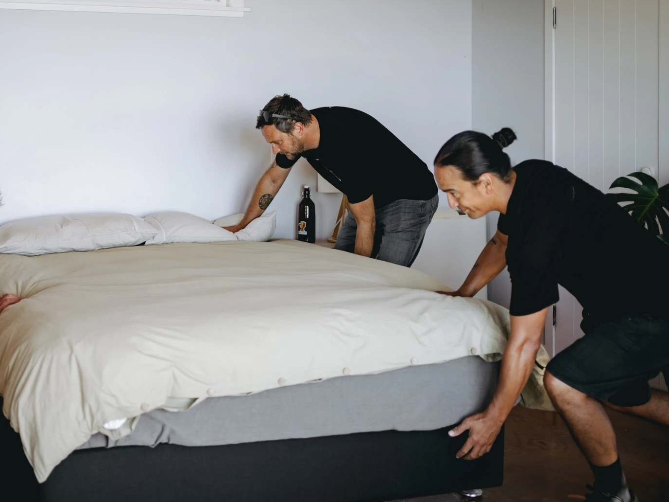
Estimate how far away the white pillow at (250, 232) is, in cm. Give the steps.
Edge pixels: (214, 224), (276, 218)
Real size ≈ 31.6 cm
Apparent size = √((276 - 214)² + (224 - 218)²) = 62 px
Focal length ≈ 730 px
Depth = focal length · real size / apparent size = 730 · 31.6 / 62 = 372.1 cm
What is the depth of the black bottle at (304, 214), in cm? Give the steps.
Edge pixels: (306, 185), (306, 241)
Real size ≈ 31.0 cm
Apparent size = 241 - 185 = 56 px
Depth = focal length · real size / apparent size = 730 · 31.0 / 56 = 404.1 cm
